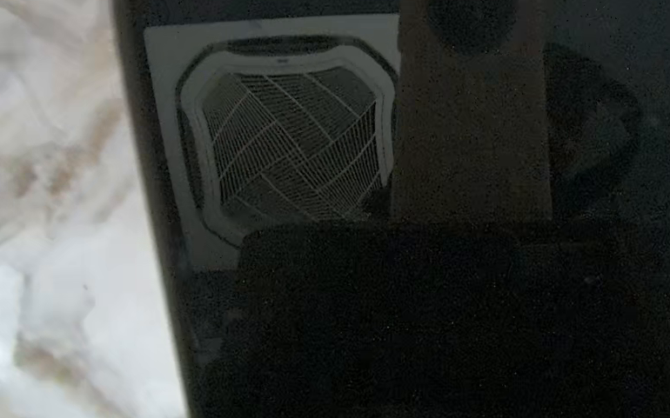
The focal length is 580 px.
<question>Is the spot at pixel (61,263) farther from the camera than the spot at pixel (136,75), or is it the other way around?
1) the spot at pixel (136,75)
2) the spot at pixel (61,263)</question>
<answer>2) the spot at pixel (61,263)</answer>
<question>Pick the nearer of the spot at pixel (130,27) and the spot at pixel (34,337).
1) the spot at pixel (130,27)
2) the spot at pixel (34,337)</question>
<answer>1) the spot at pixel (130,27)</answer>
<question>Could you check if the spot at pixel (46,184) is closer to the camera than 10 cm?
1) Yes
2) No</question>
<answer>2) No</answer>
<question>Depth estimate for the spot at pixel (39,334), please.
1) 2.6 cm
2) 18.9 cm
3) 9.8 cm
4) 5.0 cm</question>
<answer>2) 18.9 cm</answer>
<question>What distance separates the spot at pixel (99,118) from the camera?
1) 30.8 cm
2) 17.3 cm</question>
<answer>2) 17.3 cm</answer>
